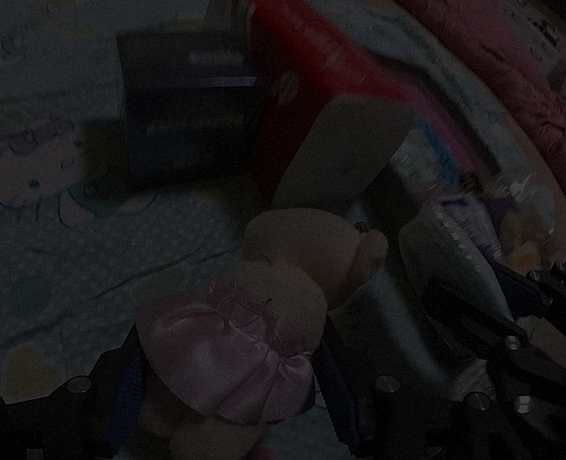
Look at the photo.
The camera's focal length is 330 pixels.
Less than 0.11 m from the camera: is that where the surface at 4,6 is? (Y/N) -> N
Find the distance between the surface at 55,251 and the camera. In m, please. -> ~0.132 m
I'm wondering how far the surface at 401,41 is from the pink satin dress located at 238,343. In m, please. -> ~0.610 m
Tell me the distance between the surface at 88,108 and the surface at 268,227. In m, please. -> ~0.169 m
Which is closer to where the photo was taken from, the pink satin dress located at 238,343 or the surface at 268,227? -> The pink satin dress located at 238,343
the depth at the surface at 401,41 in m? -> ~0.507 m
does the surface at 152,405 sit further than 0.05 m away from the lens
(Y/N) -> Y
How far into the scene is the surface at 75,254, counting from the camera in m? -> ~0.137 m
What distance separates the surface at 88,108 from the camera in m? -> ~0.189 m
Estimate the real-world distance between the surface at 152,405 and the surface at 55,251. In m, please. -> ~0.097 m
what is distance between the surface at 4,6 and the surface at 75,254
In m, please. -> ~0.341 m
